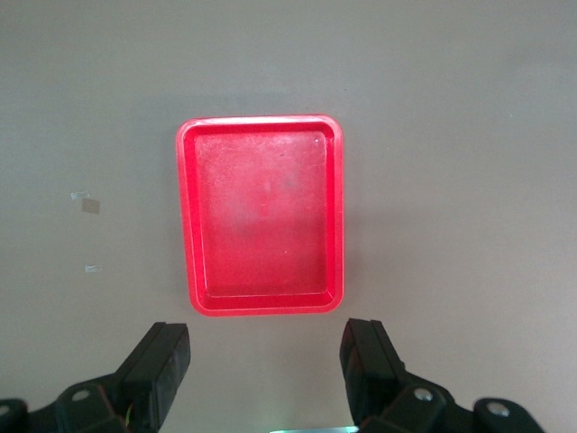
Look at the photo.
what is distance of point <255, 44> to the camera
I need it in meters.

0.550 m

How far off is point <151, 84> from whoever took this picture in meters?

0.560 m

distance camera point <56, 136>
I need it in meters.

0.573 m

Point <255, 44> from point <82, 50>, distance in meters?

0.276 m

Give me the depth of point <270, 255>. I need it in meters.

0.614 m

Can you tell how far point <82, 50> is from the camera in meters?

0.549 m

In this picture, how far from the camera is point <288, 286> in meters?

0.625 m

